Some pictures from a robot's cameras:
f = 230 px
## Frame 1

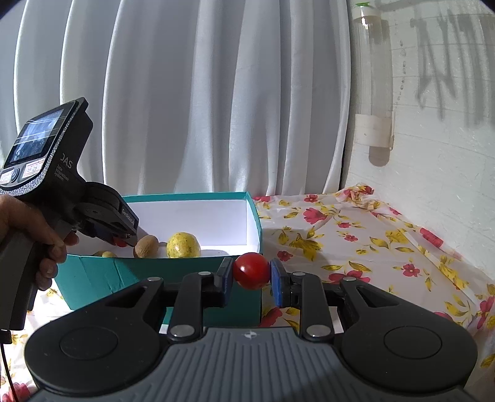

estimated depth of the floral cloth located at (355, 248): 429 mm.
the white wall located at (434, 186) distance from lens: 402 mm.
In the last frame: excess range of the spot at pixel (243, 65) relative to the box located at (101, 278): 295 mm.
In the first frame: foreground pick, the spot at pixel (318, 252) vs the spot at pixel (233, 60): The spot at pixel (318, 252).
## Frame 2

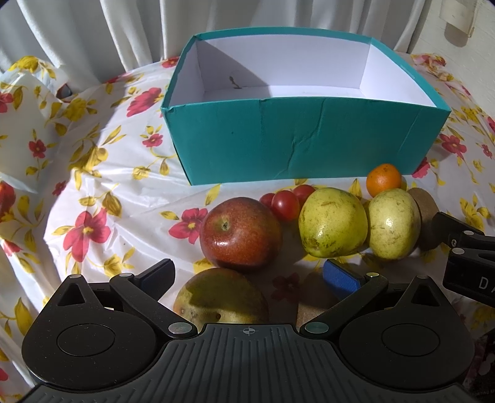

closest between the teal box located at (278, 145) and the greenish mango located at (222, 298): The greenish mango.
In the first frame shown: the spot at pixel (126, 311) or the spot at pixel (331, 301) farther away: The spot at pixel (331, 301).
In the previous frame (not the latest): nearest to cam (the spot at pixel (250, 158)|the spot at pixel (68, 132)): The spot at pixel (68, 132).
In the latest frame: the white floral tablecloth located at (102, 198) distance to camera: 249 mm.
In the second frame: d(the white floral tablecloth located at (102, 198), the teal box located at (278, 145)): 219 mm.
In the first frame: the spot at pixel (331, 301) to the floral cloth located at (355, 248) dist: 392 mm.
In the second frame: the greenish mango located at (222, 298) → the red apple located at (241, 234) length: 47 mm.
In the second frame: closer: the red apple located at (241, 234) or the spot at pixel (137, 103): The red apple located at (241, 234).
